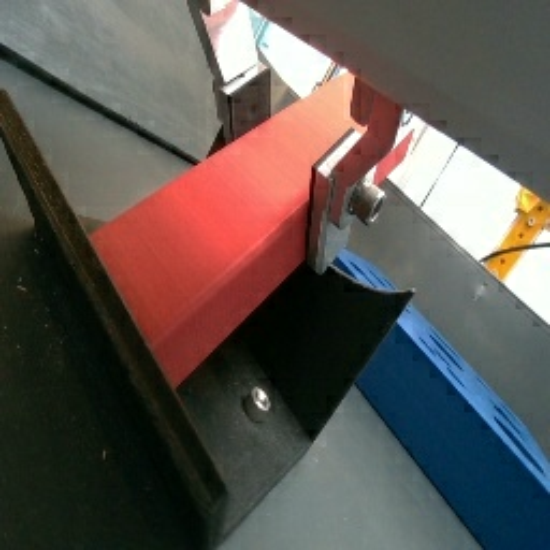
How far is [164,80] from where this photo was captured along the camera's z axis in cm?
35.7

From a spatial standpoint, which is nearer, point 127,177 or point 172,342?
point 172,342

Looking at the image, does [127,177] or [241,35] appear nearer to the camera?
[241,35]

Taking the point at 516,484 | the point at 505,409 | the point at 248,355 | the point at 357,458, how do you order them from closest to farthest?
the point at 248,355
the point at 357,458
the point at 516,484
the point at 505,409

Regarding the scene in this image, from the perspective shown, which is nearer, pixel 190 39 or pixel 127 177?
pixel 127 177

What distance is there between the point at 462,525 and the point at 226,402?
7.63 inches

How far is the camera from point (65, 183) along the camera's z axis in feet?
0.581

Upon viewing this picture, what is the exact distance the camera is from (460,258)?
522 mm

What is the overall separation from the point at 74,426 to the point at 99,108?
10.16 inches

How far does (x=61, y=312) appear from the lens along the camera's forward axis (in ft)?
0.379

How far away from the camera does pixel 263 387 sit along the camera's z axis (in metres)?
0.156

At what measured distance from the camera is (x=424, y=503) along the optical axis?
0.679 feet

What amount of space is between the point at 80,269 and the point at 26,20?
0.247 meters

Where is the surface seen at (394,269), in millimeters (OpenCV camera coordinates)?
(205, -6, 548)

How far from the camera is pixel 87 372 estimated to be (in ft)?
0.353

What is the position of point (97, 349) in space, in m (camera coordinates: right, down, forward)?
(-0.052, 0.017, 0.101)

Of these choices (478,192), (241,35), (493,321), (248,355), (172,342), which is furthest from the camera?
(478,192)

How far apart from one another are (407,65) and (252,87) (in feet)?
0.274

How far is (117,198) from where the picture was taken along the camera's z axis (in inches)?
8.10

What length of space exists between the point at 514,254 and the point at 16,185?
63.7cm

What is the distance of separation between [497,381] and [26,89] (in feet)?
1.937

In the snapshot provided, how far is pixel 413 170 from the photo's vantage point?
1.247m

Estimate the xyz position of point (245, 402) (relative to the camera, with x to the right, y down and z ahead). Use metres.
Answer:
(-0.009, 0.039, 0.137)
